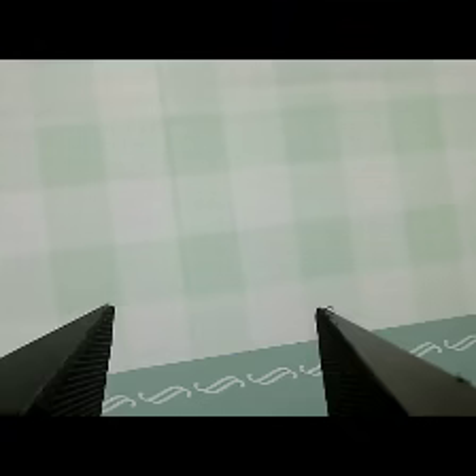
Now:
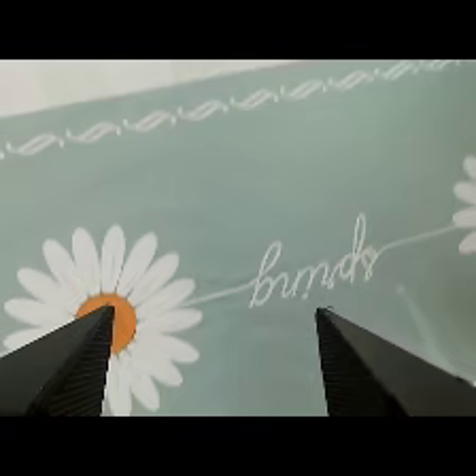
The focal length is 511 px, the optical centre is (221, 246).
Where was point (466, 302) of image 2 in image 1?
out of view
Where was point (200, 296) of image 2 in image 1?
out of view
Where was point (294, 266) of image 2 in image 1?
out of view
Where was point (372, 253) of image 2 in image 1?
out of view
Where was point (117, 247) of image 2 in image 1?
out of view
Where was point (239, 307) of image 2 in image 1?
out of view
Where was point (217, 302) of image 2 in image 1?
out of view
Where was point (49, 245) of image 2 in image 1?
out of view
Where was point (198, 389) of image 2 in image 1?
out of view
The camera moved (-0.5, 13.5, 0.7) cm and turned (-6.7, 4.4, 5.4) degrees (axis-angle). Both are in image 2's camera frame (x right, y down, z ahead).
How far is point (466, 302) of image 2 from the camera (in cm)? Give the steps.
Same point in image 1: out of view, so can't triangulate
Estimated depth ≈ 37.8 cm
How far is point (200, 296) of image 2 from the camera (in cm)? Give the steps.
Same point in image 1: out of view, so can't triangulate
Estimated depth ≈ 32.9 cm
